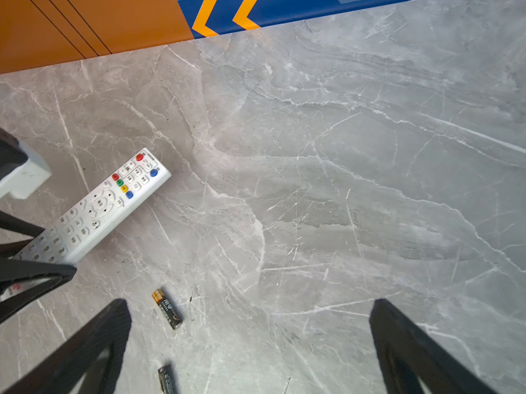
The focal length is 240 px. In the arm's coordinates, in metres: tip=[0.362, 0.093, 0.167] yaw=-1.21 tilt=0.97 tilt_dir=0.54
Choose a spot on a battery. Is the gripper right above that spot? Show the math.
Battery: at (158, 296)
Where the gripper would land: (290, 308)
Offset right in the image ≈ -0.139 m
Offset up in the image ≈ 0.012 m
Image right, in the arm's axes = (cos(yaw), sin(yaw)) = (cos(-1.21), sin(-1.21)) = (0.353, -0.936)
Image up, in the arm's axes = (-sin(yaw), cos(yaw)) = (0.936, 0.353)
Move = offset right × image right + offset up × image up = -0.139 × (0.353, -0.936) + 0.012 × (0.936, 0.353) = (-0.038, 0.134) m
Goal = tip + move = (0.362, 0.093) + (-0.038, 0.134) = (0.324, 0.227) m
Length of the move = √((-0.038)² + 0.134²) = 0.139 m
Lined up (within 0.02 m)? 0.139 ≥ 0.02, so no
